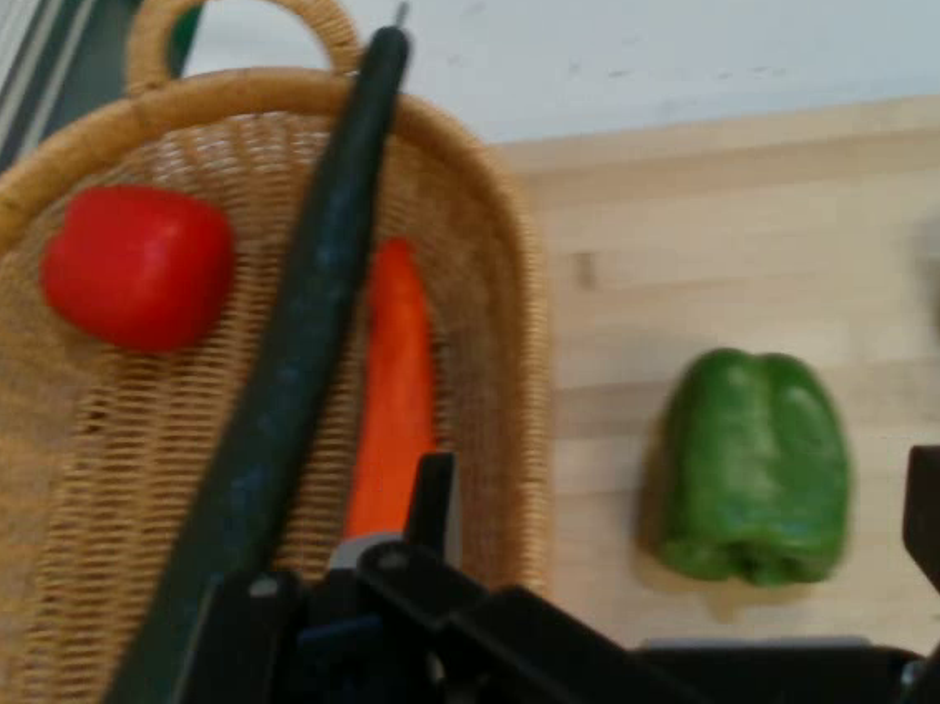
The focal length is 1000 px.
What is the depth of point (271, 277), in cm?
47.9
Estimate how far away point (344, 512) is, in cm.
41.6
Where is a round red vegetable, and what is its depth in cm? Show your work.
Location: (136, 265)
Edges: (110, 342), (168, 190)
Apparent size = sqrt((168 - 110)^2 + (342 - 190)^2) = 163 px
Real size ≈ 6.9 cm
Distance = focal length * real size / apparent size = 1000 * 6.9 / 163 = 42.3 cm
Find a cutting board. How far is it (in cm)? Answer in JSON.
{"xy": [811, 236], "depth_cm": 46.5}
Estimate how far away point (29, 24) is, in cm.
65.3
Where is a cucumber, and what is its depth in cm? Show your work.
Location: (229, 534)
Edges: (252, 365), (326, 394)
Apparent size = sqrt((326 - 252)^2 + (394 - 365)^2) = 79 px
Real size ≈ 3.0 cm
Distance = focal length * real size / apparent size = 1000 * 3.0 / 79 = 38.0 cm
